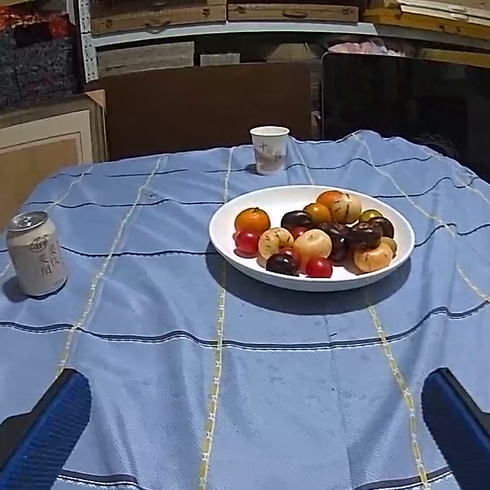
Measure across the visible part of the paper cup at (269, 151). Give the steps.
Physical size ≈ 9.3 cm
Edge pixels: (269, 125), (269, 173)
Size in pixels = 173 - 125 = 48 px
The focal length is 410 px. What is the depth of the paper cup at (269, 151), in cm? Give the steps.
Distance from the camera = focal length * physical size / size in pixels = 410 * 9.3 / 48 = 79.4 cm
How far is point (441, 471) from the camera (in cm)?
23.9
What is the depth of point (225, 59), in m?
1.510
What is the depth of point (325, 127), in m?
1.554
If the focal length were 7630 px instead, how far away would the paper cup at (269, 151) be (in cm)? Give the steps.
Distance from the camera = focal length * physical size / size in pixels = 7630 * 9.3 / 48 = 1478.3 cm
